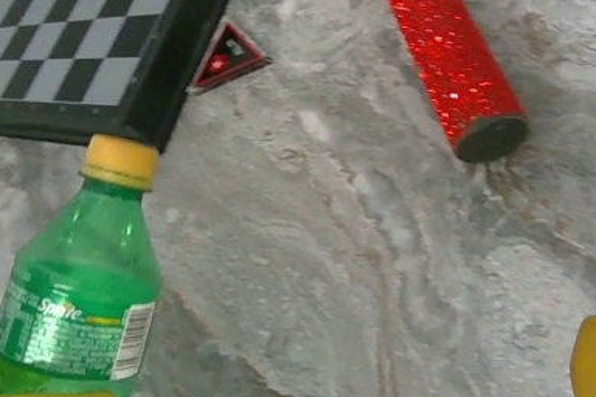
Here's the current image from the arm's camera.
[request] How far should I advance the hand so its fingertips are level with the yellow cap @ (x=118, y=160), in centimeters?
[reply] around 14.9 cm
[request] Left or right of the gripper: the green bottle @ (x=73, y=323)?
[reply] left
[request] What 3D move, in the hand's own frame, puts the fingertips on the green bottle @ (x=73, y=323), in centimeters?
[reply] 7.6 cm left, 9.6 cm down and 10.6 cm forward
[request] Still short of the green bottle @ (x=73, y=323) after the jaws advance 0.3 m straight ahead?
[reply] no
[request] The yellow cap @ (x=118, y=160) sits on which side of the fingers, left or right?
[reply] left
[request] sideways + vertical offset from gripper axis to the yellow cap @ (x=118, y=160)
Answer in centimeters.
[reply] 6.3 cm left and 4.9 cm down
